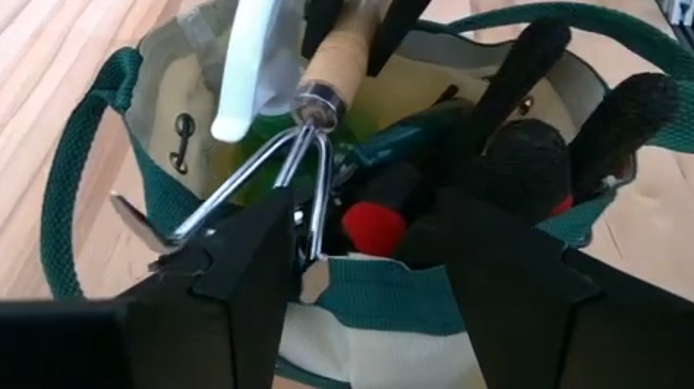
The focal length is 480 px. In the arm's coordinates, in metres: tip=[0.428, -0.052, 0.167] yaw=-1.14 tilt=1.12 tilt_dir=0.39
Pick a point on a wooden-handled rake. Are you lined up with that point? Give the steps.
Wooden-handled rake: pixel (337, 54)
Where the gripper would land, going straight down: (353, 278)
Offset right in the image: about -0.007 m
Offset up in the image: about 0.053 m
Image right, in the arm's axes = (cos(yaw), sin(yaw)) = (cos(-1.14), sin(-1.14)) = (0.418, -0.909)
Image up, in the arm's axes = (-sin(yaw), cos(yaw)) = (0.909, 0.418)
Move = offset right * image right + offset up * image up = -0.007 * (0.418, -0.909) + 0.053 * (0.909, 0.418) = (0.045, 0.029) m
Target = tip + move = (0.428, -0.052) + (0.045, 0.029) = (0.473, -0.023) m
Distance to move = sqrt(0.045^2 + 0.029^2) = 0.054 m
Lined up (within 0.02 m)? 0.054 >= 0.02, so no
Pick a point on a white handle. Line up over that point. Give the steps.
White handle: pixel (261, 25)
Where the gripper would land, going straight down: (353, 278)
Offset right in the image: about -0.032 m
Offset up in the image: about 0.076 m
Image right, in the arm's axes = (cos(yaw), sin(yaw)) = (cos(-1.14), sin(-1.14)) = (0.418, -0.909)
Image up, in the arm's axes = (-sin(yaw), cos(yaw)) = (0.909, 0.418)
Move = offset right * image right + offset up * image up = -0.032 * (0.418, -0.909) + 0.076 * (0.909, 0.418) = (0.056, 0.061) m
Target = tip + move = (0.428, -0.052) + (0.056, 0.061) = (0.484, 0.009) m
Distance to move = sqrt(0.056^2 + 0.061^2) = 0.083 m
Lined up to begin with (within 0.02 m)? 0.083 >= 0.02, so no
